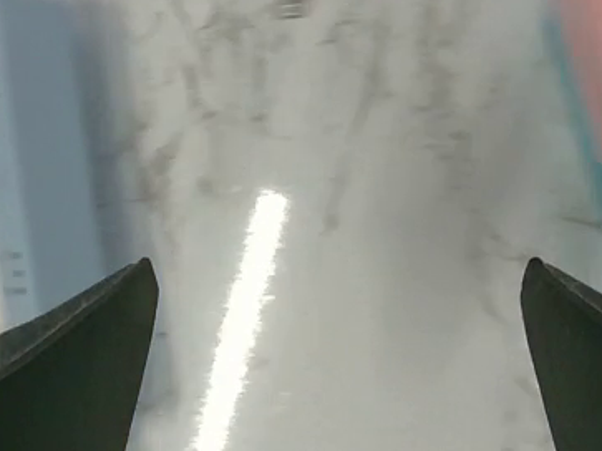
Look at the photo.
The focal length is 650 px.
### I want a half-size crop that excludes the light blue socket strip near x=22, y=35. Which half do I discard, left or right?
left

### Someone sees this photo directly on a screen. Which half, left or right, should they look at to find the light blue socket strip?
left

